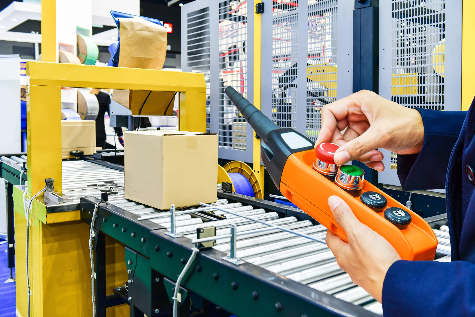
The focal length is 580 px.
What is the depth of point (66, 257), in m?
1.38
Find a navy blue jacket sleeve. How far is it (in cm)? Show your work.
Pixel: (431, 151)
Opposite edges: (412, 189), (450, 111)
Apparent span = √((450 - 412)² + (189 - 111)²) = 87 px
True span ≈ 13.8 cm
Distance from the camera = focal length × true span / apparent span = 580 × 13.8 / 87 = 92.0 cm
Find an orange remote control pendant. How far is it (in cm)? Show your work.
Pixel: (330, 180)
Opposite edges: (224, 90), (434, 255)
Apparent span = √((434 - 224)² + (255 - 90)²) = 267 px
True span ≈ 39.5 cm
Distance from the camera = focal length × true span / apparent span = 580 × 39.5 / 267 = 85.8 cm
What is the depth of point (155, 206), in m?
1.21
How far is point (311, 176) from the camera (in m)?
0.87
